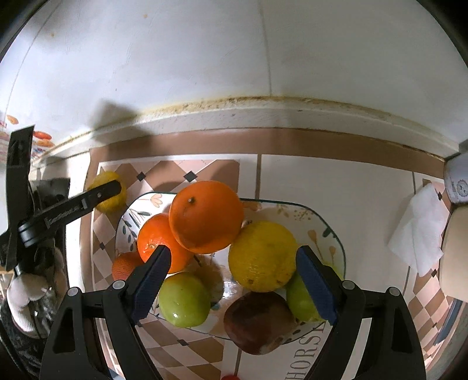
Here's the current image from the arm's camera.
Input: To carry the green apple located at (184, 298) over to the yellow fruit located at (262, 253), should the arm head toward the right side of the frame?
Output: yes
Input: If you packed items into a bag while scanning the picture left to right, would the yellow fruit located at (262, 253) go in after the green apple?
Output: yes
